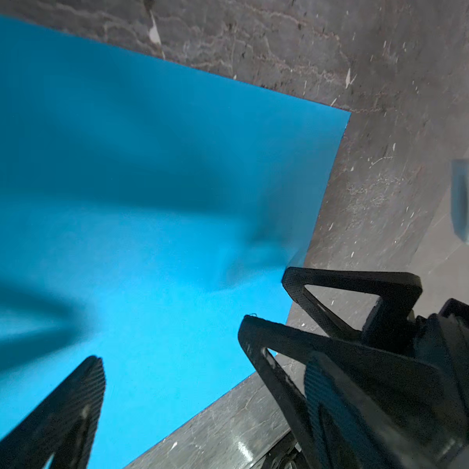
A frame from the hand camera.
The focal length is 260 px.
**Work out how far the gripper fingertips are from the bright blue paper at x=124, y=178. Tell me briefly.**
Measured from the fingertips, the bright blue paper at x=124, y=178 is 71 millimetres away.

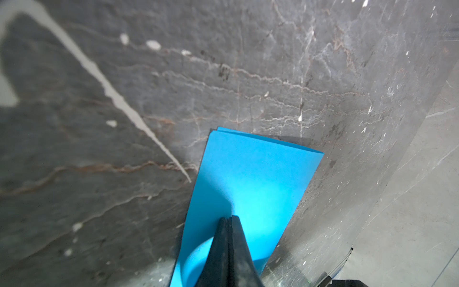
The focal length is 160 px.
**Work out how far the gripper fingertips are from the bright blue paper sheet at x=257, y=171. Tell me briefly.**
Measured from the fingertips, the bright blue paper sheet at x=257, y=171 is 36 millimetres away.

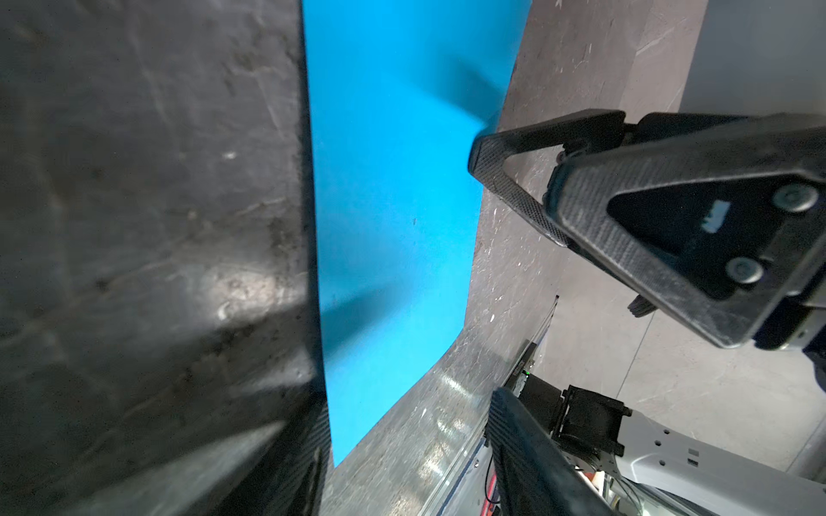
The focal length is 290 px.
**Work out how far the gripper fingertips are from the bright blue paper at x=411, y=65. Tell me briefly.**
Measured from the fingertips, the bright blue paper at x=411, y=65 is 97 millimetres away.

